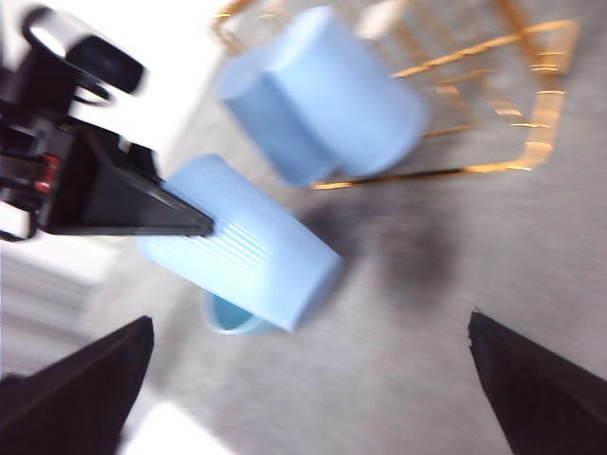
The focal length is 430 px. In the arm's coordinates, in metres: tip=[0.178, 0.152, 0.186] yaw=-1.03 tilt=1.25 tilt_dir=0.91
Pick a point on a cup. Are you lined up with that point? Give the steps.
Cup: at (247, 256)
Going straight down, the gripper lands at: (557, 441)
Gap right in the picture ≈ -0.086 m
Gap up in the picture ≈ 0.088 m
Picture right, in the arm's axes = (cos(yaw), sin(yaw)) = (cos(-1.03), sin(-1.03)) = (0.515, -0.857)
Picture up, in the arm's axes = (-sin(yaw), cos(yaw)) = (0.857, 0.515)
Move = gap right · picture right + gap up · picture up = -0.086 · (0.515, -0.857) + 0.088 · (0.857, 0.515) = (0.031, 0.119) m
New position = tip + move = (0.178, 0.152) + (0.031, 0.119) = (0.209, 0.271) m
Length of the move = √(0.031² + 0.119²) = 0.123 m
Lined up (within 0.02 m)? 0.123 ≥ 0.02, so no
